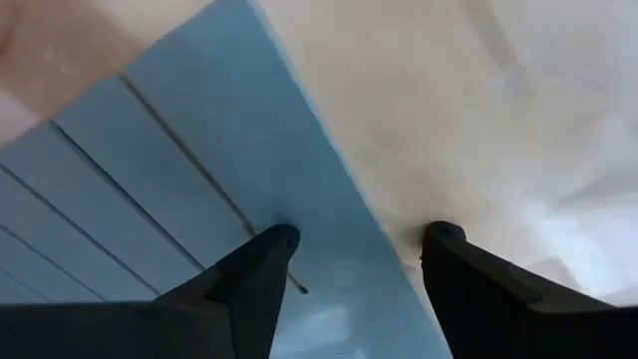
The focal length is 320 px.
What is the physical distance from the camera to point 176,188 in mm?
110

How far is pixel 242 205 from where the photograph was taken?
0.11 meters

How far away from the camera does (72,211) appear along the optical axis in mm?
123

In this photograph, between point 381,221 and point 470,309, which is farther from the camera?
point 381,221

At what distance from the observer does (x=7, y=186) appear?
119 millimetres

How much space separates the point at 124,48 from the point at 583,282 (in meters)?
0.15

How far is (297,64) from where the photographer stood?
0.08m

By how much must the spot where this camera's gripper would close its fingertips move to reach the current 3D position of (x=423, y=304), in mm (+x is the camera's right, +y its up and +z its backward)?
(27, -29, -12)

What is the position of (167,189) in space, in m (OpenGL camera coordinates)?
(-0.054, -0.003, -0.111)

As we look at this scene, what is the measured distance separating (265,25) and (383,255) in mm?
79

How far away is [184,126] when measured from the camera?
96 mm

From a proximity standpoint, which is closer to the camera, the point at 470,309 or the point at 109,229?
the point at 470,309

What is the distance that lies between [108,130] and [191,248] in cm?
5.2

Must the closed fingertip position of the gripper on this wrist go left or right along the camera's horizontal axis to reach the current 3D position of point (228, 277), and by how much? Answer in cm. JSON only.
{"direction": "left", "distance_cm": 3.1}

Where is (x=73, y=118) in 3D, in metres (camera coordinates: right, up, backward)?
(-0.079, 0.019, -0.100)

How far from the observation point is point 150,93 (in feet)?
0.30

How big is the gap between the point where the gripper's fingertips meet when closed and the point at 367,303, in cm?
3.4

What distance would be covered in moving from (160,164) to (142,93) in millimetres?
24

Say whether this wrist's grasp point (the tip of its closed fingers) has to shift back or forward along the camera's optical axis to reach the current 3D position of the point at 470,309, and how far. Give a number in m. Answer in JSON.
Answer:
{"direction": "back", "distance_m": 0.035}

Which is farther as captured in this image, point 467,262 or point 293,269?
point 293,269

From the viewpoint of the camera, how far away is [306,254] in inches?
4.56

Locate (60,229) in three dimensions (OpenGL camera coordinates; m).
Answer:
(-0.107, -0.020, -0.129)

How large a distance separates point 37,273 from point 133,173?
0.09 meters

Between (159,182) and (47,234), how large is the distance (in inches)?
2.56

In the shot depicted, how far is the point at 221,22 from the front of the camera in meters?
0.08
